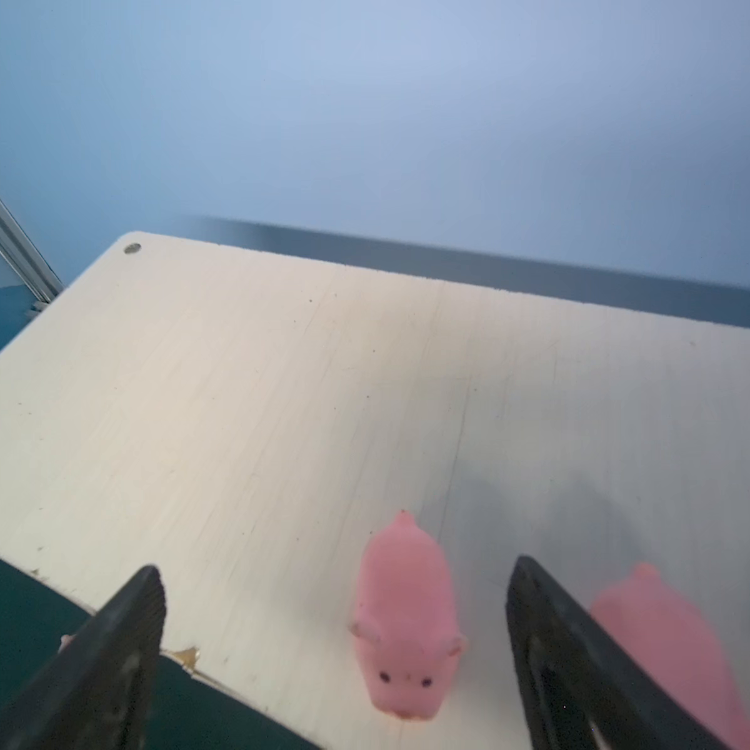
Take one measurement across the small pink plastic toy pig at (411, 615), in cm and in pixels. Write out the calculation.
Physical size ≈ 3.2 cm
Opposite edges: (350, 630), (455, 605)
Size in pixels = √((455 - 350)² + (630 - 605)²) = 108 px
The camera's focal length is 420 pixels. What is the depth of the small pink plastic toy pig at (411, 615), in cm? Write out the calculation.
Depth = focal length × physical size / size in pixels = 420 × 3.2 / 108 = 12.4 cm
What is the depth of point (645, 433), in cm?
17.0
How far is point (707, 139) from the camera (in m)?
0.245
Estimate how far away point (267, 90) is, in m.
0.326
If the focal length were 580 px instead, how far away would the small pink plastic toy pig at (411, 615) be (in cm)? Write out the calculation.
Depth = focal length × physical size / size in pixels = 580 × 3.2 / 108 = 17.2 cm
